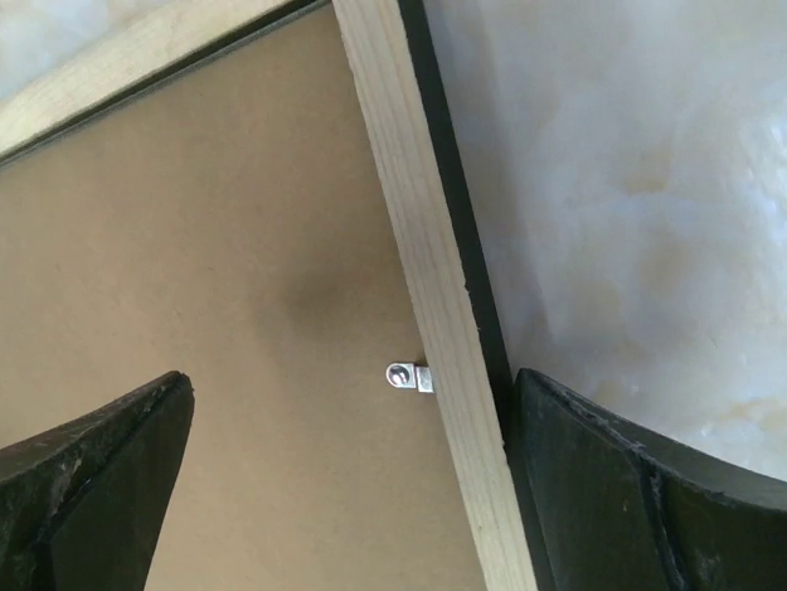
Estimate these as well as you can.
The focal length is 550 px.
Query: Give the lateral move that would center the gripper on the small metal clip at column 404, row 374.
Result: 15 mm right.
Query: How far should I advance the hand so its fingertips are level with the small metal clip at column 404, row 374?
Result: 10 mm.
